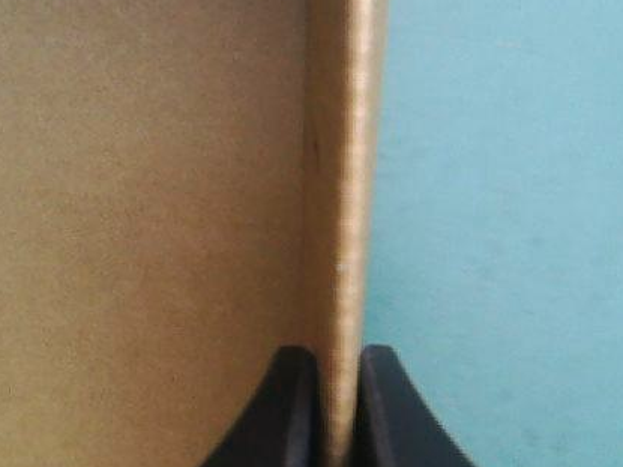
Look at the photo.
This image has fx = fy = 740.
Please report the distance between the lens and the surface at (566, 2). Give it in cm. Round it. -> Estimated at 26 centimeters.
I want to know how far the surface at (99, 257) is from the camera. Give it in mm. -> About 206 millimeters from the camera.
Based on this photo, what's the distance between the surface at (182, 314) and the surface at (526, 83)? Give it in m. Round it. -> Approximately 0.14 meters.
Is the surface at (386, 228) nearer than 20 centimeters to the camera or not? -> no
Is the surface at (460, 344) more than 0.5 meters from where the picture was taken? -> no
